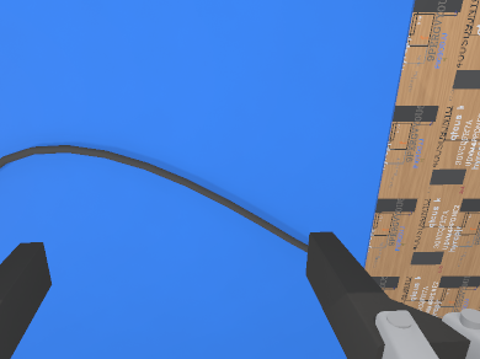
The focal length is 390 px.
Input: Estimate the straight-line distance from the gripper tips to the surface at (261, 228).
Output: 5.4 inches.
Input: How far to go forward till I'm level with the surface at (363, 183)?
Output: 4.6 inches.
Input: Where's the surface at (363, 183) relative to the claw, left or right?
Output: Right.
